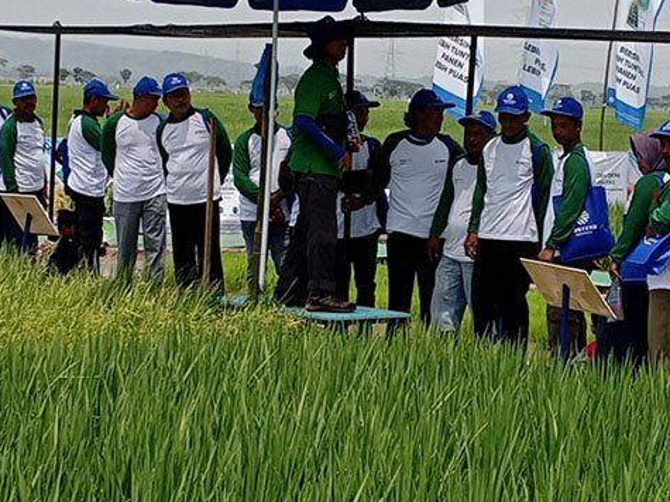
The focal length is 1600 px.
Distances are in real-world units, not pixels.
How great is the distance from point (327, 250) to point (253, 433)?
13.9ft

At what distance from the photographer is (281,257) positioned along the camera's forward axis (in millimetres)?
10838

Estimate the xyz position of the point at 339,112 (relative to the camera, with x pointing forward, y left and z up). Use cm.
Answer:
(898, -2, 78)

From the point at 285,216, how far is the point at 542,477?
6.22 meters

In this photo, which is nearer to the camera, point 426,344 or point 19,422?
point 19,422

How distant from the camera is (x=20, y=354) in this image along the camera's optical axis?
6219 mm

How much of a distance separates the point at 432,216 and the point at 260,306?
1512mm

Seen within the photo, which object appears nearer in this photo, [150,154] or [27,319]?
[27,319]

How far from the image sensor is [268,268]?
1417 centimetres

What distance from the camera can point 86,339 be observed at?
6.56 metres

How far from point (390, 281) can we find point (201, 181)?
1764mm

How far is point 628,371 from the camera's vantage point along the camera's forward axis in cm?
640

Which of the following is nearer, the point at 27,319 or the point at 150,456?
the point at 150,456

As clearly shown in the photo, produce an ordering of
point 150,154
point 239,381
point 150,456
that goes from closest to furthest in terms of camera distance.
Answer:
point 150,456 → point 239,381 → point 150,154

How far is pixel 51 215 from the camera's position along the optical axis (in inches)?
475

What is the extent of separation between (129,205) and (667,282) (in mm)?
4329

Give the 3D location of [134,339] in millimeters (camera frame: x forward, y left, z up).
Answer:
(6900, 860, -379)

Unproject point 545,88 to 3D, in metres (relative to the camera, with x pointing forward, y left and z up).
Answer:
(17.00, -2.24, 1.73)

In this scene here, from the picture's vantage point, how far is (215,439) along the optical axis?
15.9 feet

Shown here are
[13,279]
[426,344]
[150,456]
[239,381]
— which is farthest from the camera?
[13,279]

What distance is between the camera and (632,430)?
522cm

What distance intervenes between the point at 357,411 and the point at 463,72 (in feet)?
35.5

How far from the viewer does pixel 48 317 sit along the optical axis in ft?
25.9
